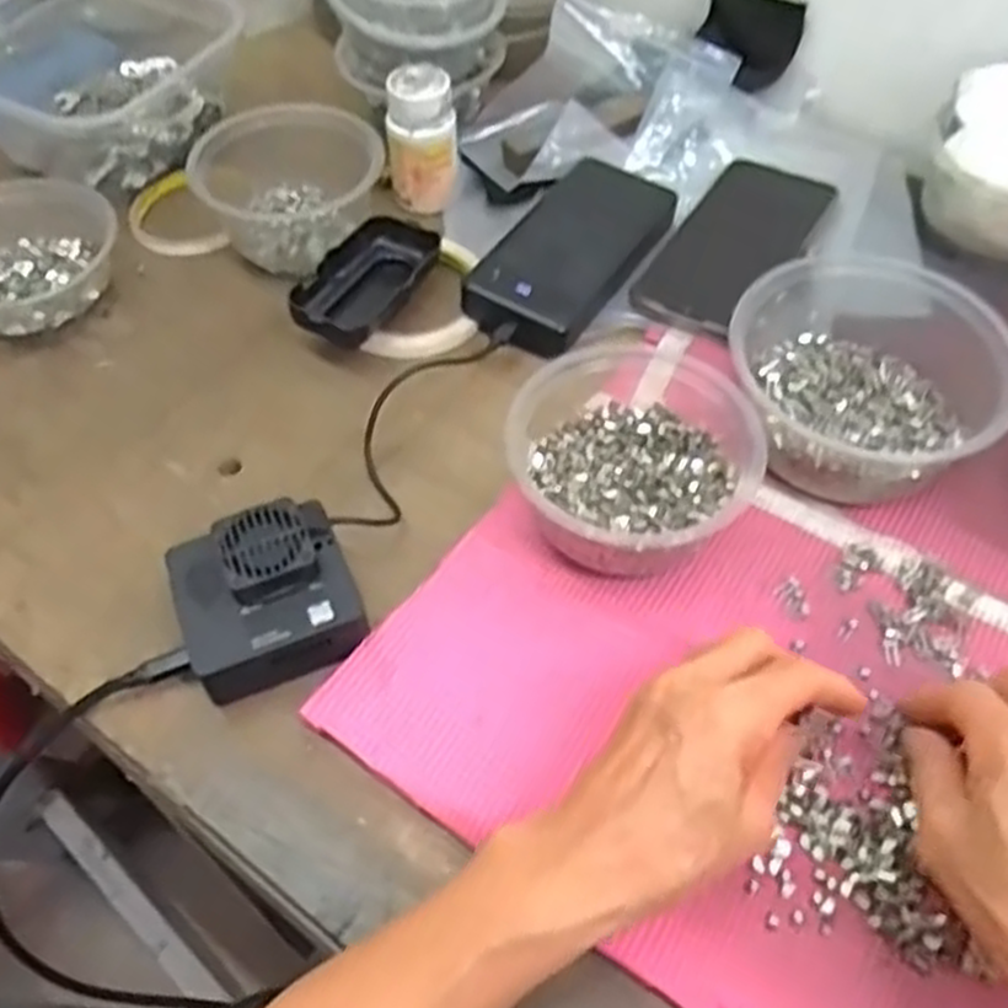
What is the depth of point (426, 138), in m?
0.585
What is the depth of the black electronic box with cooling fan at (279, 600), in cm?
42.9
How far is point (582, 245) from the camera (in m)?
0.561
